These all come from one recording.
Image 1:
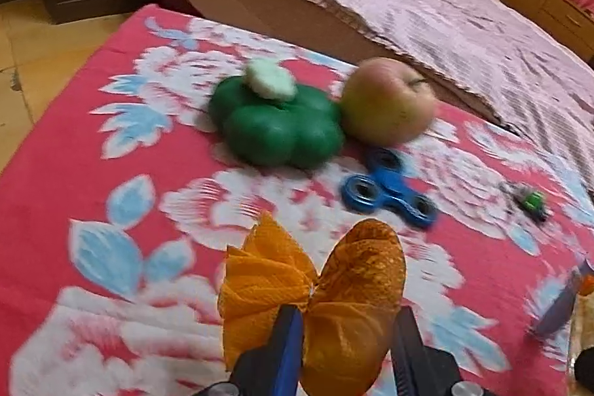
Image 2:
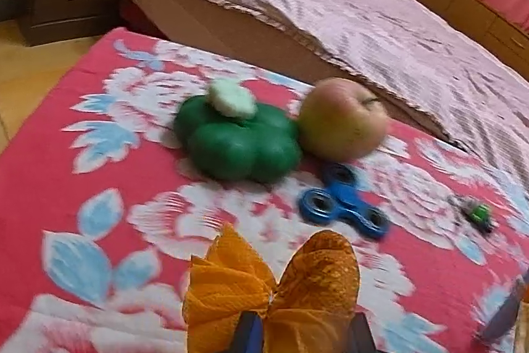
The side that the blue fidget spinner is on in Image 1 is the right.
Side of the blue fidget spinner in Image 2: right.
